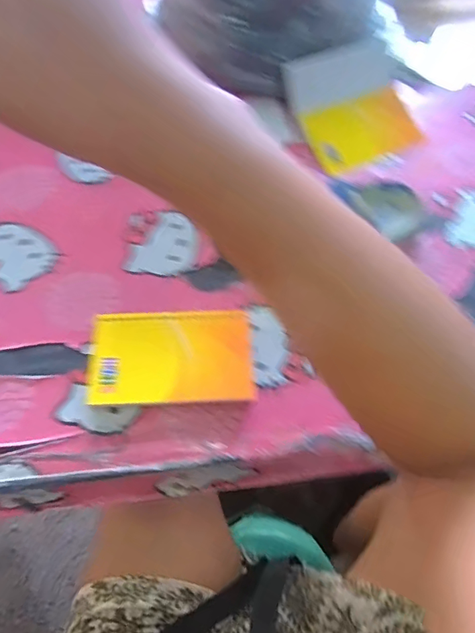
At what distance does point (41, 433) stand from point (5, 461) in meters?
0.032

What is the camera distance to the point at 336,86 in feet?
1.727

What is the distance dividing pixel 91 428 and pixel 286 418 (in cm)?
15.7

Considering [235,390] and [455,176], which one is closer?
[235,390]

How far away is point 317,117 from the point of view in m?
0.525

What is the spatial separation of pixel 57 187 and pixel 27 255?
8.8cm

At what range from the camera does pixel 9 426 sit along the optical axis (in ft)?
1.217

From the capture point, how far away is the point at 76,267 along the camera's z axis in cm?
44.7

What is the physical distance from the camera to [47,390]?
1.268ft

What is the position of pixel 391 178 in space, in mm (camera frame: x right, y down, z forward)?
(164, -147, 491)

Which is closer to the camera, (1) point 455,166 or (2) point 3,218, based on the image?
(2) point 3,218

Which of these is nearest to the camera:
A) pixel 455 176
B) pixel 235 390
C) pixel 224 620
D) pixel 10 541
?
pixel 235 390

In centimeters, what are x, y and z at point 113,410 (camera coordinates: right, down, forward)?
(-10.1, 7.7, 37.7)

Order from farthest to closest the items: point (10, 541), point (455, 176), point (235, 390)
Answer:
point (10, 541) → point (455, 176) → point (235, 390)

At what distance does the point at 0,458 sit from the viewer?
0.358 meters

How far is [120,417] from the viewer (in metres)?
0.374

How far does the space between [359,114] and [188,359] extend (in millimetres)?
358

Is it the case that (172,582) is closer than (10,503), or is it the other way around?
(10,503)

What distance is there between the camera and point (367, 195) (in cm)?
46.2

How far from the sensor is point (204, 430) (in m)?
0.366

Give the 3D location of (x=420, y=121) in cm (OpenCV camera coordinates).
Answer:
(21.4, -22.8, 54.0)

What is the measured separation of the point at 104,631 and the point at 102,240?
0.372 m

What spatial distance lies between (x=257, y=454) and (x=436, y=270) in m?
0.245
